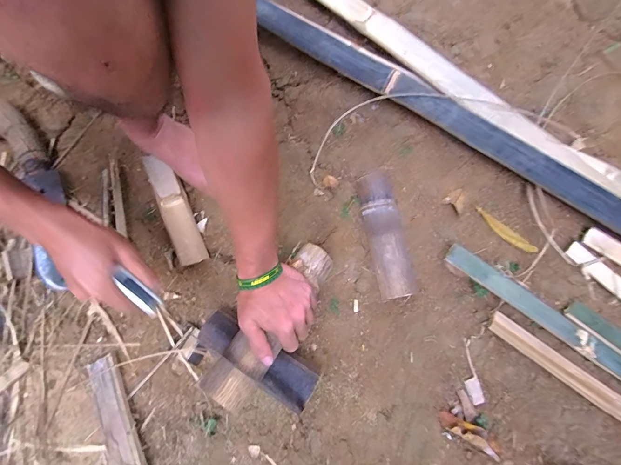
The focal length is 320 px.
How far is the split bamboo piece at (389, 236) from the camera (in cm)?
52.3
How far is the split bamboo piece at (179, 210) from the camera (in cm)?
54.6
